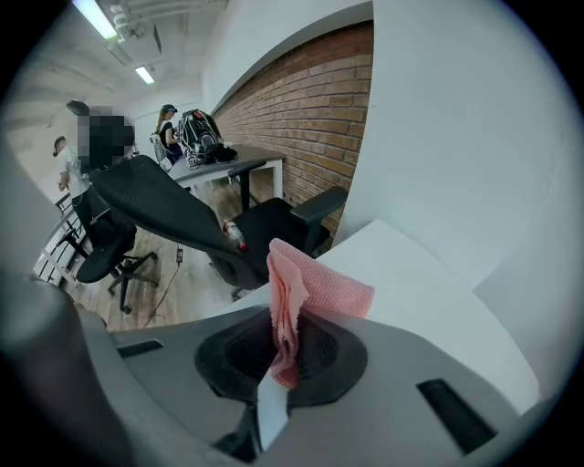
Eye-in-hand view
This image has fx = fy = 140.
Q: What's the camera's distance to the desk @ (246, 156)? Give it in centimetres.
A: 87.4
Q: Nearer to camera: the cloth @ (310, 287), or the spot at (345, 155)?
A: cloth @ (310, 287)
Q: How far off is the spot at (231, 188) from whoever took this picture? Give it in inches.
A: 83.5
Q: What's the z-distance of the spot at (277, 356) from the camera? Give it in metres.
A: 0.092
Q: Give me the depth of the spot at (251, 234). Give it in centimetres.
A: 71.9
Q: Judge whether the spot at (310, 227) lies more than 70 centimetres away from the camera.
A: No.
